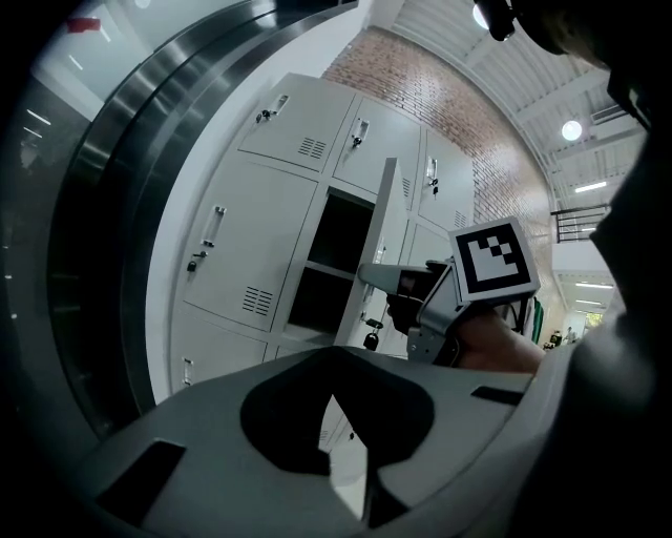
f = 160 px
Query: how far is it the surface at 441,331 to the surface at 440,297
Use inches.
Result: 1.1in
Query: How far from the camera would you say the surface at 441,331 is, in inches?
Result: 4.2in
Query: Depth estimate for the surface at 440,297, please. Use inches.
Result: 4.4in
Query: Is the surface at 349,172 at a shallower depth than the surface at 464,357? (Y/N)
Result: N
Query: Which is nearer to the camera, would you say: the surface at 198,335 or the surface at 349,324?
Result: the surface at 349,324
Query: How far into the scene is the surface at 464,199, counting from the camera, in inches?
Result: 20.2in
